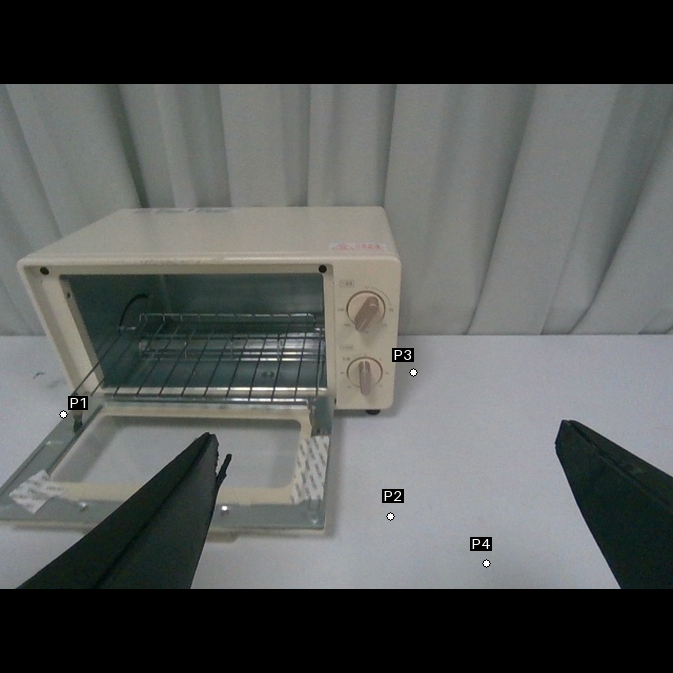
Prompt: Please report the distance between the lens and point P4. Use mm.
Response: 340 mm.

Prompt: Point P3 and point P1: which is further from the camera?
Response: Point P3.

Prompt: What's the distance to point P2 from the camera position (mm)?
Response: 376 mm.

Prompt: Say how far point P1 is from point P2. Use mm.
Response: 392 mm.

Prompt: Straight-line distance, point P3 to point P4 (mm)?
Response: 279 mm.

